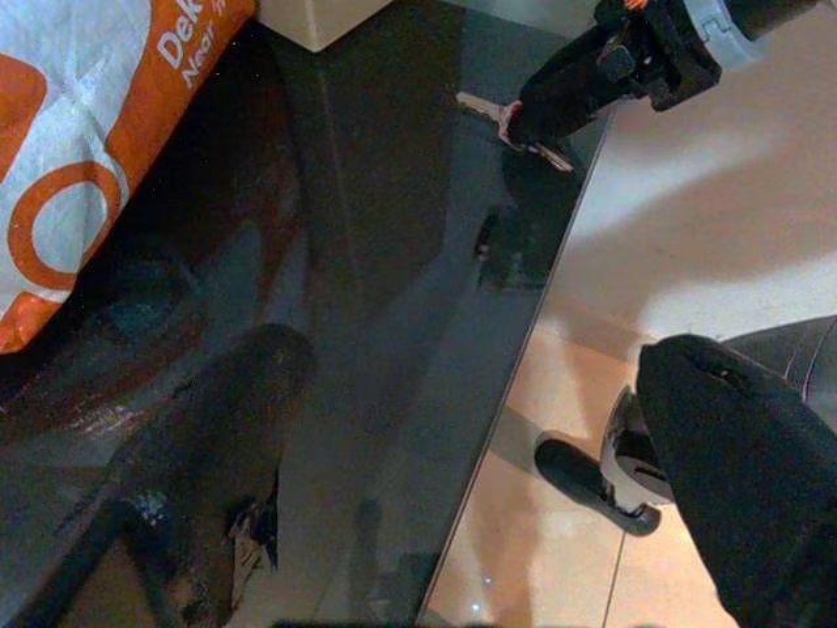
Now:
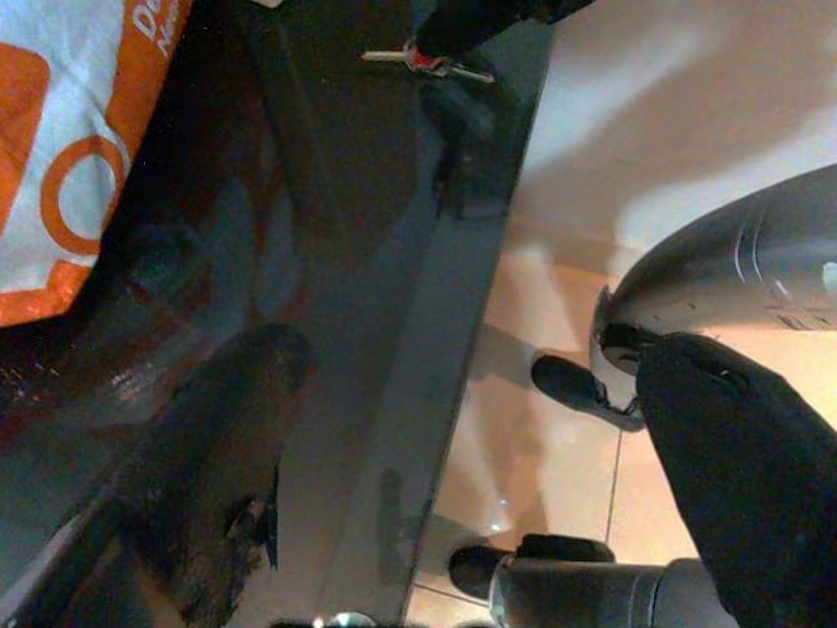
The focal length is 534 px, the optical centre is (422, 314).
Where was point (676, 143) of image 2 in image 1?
[718, 240]
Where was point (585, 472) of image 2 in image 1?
[579, 575]
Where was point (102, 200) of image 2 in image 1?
[87, 232]
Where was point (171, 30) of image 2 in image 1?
[201, 62]
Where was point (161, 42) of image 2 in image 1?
[187, 72]
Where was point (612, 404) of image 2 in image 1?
[618, 505]
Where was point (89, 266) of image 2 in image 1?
[59, 301]
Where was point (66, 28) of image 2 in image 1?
[75, 45]
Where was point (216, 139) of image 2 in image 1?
[228, 180]
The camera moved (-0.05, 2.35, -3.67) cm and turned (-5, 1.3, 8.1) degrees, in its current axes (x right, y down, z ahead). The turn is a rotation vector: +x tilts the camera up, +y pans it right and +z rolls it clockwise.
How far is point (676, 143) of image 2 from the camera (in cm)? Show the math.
Same point in image 1: (718, 240)
Lens distortion: small
With the camera's turn undone = (718, 240) rotated by (5, -1.3, -8.1) degrees = (691, 152)
Parallax in x = 691 - 676 = 15 px
Pixels from centre = 691 - 422 = 269 px
Depth = (focal length * move right - pixels from centre * move ahead) / parallax = (534 * (-0.05) - 269 * (-3.67)) / 15 = (-26.7 - (-987.23)) / 15 = 960.53 / 15 = 64.0 cm
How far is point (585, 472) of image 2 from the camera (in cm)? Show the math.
Same point in image 1: (579, 575)
Lens distortion: small
With the camera's turn undone = (579, 575) rotated by (5, -1.3, -8.1) degrees = (591, 496)
Parallax in y = 496 - 472 = 24 px
Pixels from centre = 496 - 314 = 182 px
Depth = (focal length * move down - pixels from centre * move ahead) / parallax = (534 * 2.35 - 182 * (-3.67)) / 24 = (1254.9 - (-667.94)) / 24 = 1922.84 / 24 = 80.1 cm
